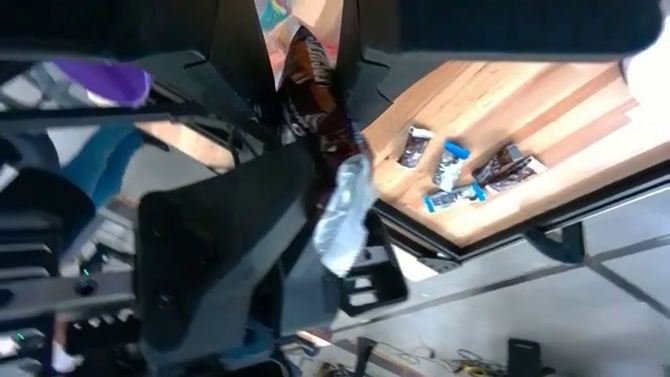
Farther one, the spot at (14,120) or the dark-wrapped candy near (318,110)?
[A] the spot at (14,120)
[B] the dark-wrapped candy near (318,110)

A

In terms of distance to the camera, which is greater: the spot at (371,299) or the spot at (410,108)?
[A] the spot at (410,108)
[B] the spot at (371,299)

A

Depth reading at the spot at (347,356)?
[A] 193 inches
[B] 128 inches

A

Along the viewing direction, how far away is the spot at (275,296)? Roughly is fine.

5 inches

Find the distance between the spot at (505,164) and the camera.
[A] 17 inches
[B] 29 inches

A

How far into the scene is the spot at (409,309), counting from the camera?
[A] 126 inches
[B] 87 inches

A

